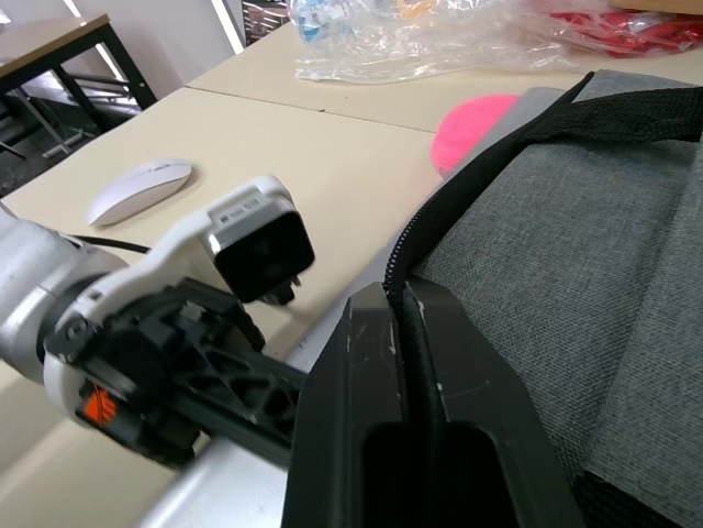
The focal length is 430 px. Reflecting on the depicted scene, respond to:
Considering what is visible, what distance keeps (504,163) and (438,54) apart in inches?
13.37

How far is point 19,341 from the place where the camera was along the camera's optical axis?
15.8 centimetres

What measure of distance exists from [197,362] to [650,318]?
12.0 centimetres

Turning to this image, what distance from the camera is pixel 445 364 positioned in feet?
0.21

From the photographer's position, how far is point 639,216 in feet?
0.36

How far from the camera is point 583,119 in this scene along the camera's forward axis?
0.446ft

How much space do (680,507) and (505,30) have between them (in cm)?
41.0

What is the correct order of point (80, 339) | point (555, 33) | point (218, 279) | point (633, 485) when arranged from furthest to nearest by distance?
point (555, 33) > point (218, 279) > point (80, 339) > point (633, 485)

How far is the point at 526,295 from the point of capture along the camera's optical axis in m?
0.10

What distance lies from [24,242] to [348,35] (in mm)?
454

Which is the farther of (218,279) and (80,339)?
(218,279)

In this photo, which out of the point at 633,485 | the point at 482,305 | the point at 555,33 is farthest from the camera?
the point at 555,33

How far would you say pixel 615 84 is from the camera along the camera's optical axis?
6.69 inches

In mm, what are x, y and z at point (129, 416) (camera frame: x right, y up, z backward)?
(-67, -47, -128)

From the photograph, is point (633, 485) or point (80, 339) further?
point (80, 339)

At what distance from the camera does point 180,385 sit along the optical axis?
0.13 m

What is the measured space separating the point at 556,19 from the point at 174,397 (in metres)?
0.40

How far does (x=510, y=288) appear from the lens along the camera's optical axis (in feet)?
0.33

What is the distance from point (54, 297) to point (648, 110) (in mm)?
217

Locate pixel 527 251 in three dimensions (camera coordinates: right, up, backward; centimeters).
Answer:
(4.3, 0.2, -10.6)

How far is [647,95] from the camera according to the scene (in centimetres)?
13.4

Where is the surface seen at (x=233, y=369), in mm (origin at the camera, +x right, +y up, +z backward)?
(-35, -33, -129)

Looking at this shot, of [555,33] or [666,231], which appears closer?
[666,231]
